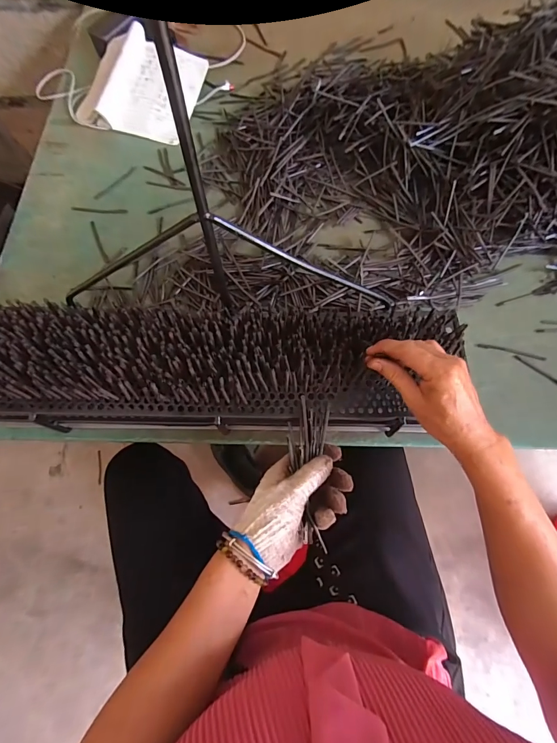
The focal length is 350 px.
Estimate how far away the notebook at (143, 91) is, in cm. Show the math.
Edges: (136, 20), (86, 123)
Real size ≈ 22.5 cm
Size in the image = √((136 - 86)² + (123 - 20)²) = 114 px
Depth = focal length · real size / size in the image = 350 · 22.5 / 114 = 69.1 cm
